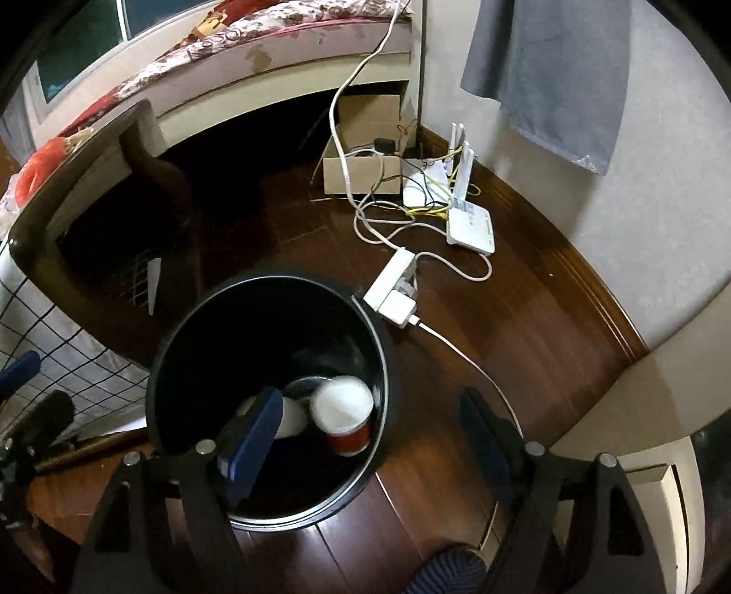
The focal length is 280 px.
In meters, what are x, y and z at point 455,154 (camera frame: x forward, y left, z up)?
(0.694, -0.253, 0.467)

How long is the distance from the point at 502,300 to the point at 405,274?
0.691 feet

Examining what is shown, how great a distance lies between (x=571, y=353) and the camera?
45.2cm

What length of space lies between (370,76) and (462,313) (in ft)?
2.30

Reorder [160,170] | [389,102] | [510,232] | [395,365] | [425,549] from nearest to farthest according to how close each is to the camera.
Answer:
[395,365] < [425,549] < [160,170] < [510,232] < [389,102]

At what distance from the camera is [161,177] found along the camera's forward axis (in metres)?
0.46

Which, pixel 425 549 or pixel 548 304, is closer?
pixel 425 549

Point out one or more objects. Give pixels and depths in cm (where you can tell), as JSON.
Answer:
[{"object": "grey towel", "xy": [548, 69]}, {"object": "black round trash bin", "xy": [183, 329], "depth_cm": 24.7}, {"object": "cardboard box", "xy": [361, 174], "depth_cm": 63.7}, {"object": "power strip", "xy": [390, 278], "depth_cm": 47.7}, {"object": "red paper cup", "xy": [345, 421]}, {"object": "white router", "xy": [471, 224], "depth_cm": 57.6}]

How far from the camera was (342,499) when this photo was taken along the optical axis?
164 mm

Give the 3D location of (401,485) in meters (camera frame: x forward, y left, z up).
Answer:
(0.370, -0.050, -0.258)

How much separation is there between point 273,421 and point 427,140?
0.96 meters

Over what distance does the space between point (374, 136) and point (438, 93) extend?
0.25m

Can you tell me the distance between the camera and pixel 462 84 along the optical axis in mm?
354

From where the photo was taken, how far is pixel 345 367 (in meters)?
0.35

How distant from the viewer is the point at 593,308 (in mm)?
478

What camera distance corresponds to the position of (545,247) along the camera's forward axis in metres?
0.56

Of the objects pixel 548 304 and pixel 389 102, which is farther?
pixel 389 102

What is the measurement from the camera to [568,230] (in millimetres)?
492
